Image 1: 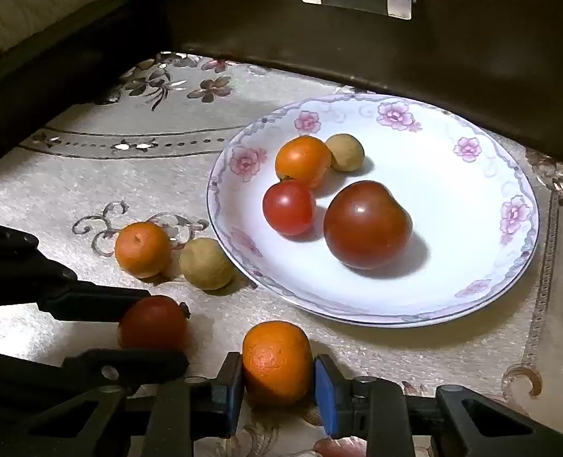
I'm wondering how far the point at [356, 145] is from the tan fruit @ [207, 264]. Close to 11.6cm.
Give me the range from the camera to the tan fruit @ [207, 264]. It's 18.6cm away.
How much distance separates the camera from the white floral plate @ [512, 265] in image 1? Depth: 15.8cm.
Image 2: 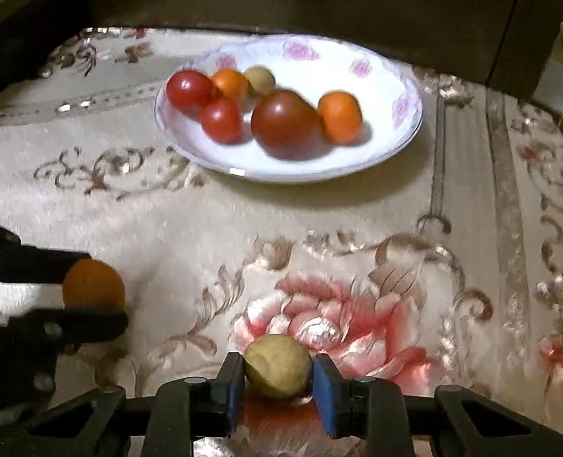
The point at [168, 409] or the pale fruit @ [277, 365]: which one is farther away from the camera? The pale fruit @ [277, 365] is farther.
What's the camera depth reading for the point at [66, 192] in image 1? It's 26.2cm away.
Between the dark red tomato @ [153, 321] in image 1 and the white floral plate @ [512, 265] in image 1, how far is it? 16.4cm
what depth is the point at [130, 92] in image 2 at Its depth is about 31.4cm.
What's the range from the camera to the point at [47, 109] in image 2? It's roughly 30.4cm from the lens.
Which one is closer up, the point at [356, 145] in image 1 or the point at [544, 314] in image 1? I'd say the point at [544, 314] in image 1.
